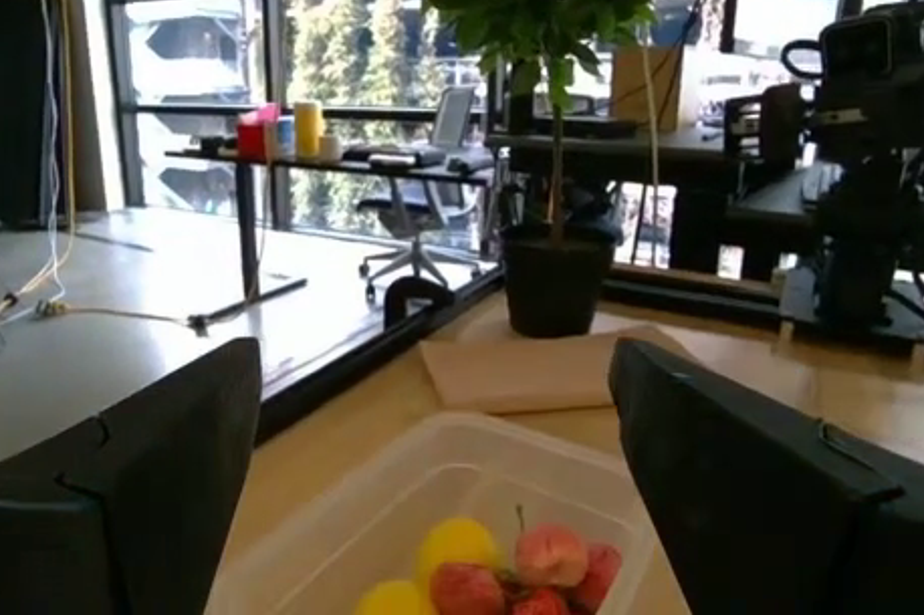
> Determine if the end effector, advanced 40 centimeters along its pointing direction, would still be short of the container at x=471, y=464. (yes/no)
No
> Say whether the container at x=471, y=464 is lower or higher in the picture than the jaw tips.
Lower
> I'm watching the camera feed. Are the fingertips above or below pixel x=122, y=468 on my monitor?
Above
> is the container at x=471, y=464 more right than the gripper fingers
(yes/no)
Yes
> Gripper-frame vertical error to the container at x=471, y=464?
15.7 centimeters down
